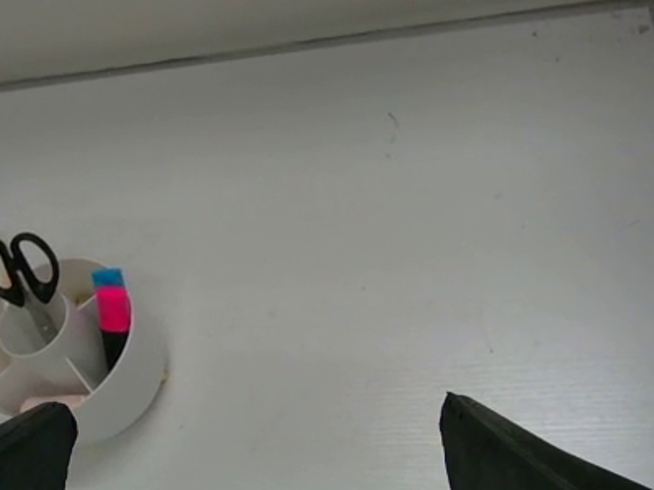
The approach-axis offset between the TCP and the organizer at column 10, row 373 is 22.5 centimetres.
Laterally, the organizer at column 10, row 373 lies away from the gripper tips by 20.8 centimetres to the left.
